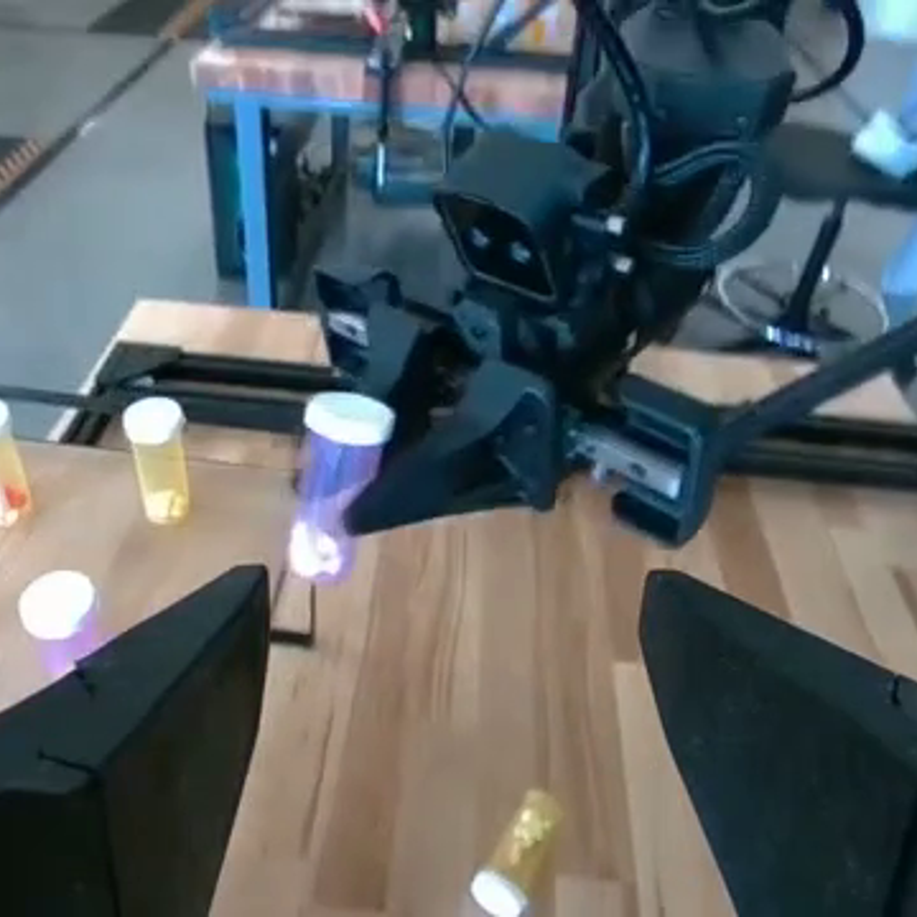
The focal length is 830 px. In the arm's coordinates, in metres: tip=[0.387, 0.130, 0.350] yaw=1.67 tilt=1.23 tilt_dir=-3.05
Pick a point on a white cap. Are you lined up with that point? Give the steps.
White cap: at (350, 419)
Going straight down, the gripper lands: below the picture
Gap right in the picture ≈ -0.023 m
Gap up in the picture ≈ 0.125 m
Picture right, in the arm's axes = (cos(yaw), sin(yaw)) = (cos(1.67), sin(1.67)) = (-0.099, 0.995)
Picture up, in the arm's axes = (-sin(yaw), cos(yaw)) = (-0.995, -0.099)
Move = gap right × picture right + gap up × picture up = -0.023 × (-0.099, 0.995) + 0.125 × (-0.995, -0.099) = (-0.122, -0.035) m
New position = tip + move = (0.387, 0.130) + (-0.122, -0.035) = (0.265, 0.095) m
Length of the move = √((-0.122)² + (-0.035)²) = 0.127 m
Lined up (within 0.02 m)? 0.127 ≥ 0.02, so no
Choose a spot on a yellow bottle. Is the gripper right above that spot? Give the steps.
Yellow bottle: at (151, 421)
Going straight down, the gripper lands: below the picture
Gap right in the picture ≈ -0.119 m
Gap up in the picture ≈ 0.234 m
Picture right, in the arm's axes = (cos(yaw), sin(yaw)) = (cos(1.67), sin(1.67)) = (-0.099, 0.995)
Picture up, in the arm's axes = (-sin(yaw), cos(yaw)) = (-0.995, -0.099)
Move = gap right × picture right + gap up × picture up = -0.119 × (-0.099, 0.995) + 0.234 × (-0.995, -0.099) = (-0.221, -0.142) m
New position = tip + move = (0.387, 0.130) + (-0.221, -0.142) = (0.166, -0.012) m
Length of the move = √((-0.221)² + (-0.142)²) = 0.263 m
Lined up (within 0.02 m)? 0.263 ≥ 0.02, so no
